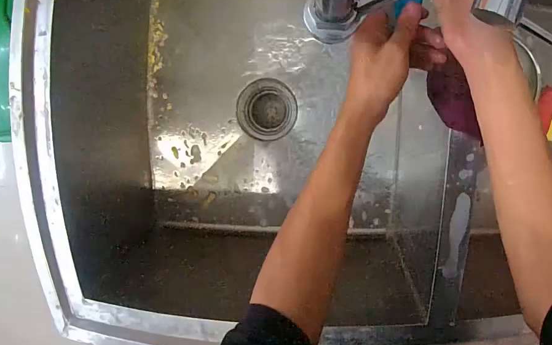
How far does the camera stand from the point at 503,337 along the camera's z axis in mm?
445

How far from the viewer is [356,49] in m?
0.343

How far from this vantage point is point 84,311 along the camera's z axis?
513 mm

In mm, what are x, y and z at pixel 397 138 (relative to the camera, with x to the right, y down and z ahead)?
(225, -64, 676)

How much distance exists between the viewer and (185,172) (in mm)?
762

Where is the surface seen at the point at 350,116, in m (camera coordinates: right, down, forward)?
(0.067, -0.051, 0.332)

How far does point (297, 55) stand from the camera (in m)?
0.677

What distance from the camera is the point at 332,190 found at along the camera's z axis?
32.9cm

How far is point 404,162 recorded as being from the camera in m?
0.673

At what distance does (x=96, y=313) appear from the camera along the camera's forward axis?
20.11 inches

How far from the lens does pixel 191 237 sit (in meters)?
0.794

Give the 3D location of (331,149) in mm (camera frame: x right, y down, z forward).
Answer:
(49, -20, 331)

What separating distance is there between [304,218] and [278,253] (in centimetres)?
3.8
